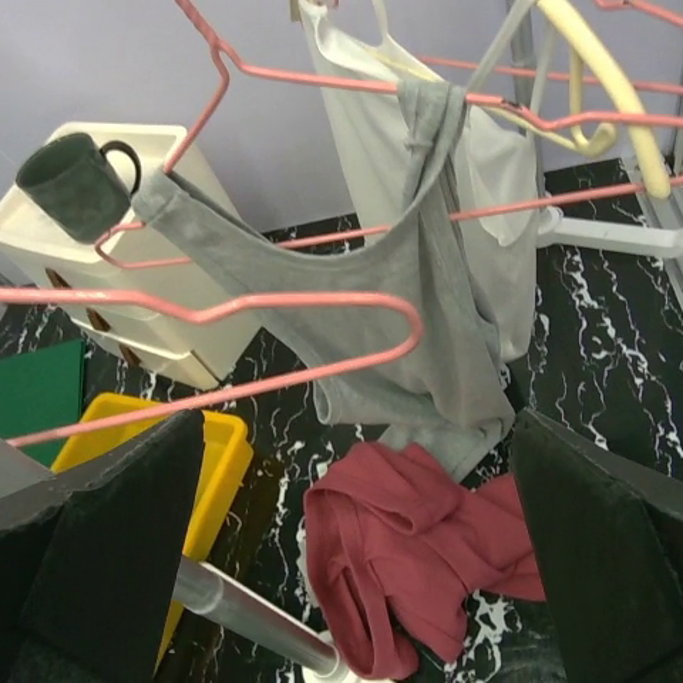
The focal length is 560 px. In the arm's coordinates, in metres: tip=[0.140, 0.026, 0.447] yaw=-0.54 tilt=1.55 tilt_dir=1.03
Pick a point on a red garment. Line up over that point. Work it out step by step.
Red garment: at (397, 554)
Spot straight below the gripper: (509, 676)
Error right in the image ≈ -0.077 m
Error up in the image ≈ 0.092 m
Image right, in the arm's axes = (cos(yaw), sin(yaw)) = (cos(-0.54), sin(-0.54)) = (0.858, -0.514)
Image up, in the arm's axes = (-sin(yaw), cos(yaw)) = (0.514, 0.858)
Move = error right * image right + error up * image up = -0.077 * (0.858, -0.514) + 0.092 * (0.514, 0.858) = (-0.019, 0.119) m
New position = tip + move = (0.140, 0.026) + (-0.019, 0.119) = (0.121, 0.145) m
Length of the move = sqrt((-0.019)^2 + 0.119^2) = 0.121 m
Already lined up (within 0.02 m)? 0.121 >= 0.02, so no
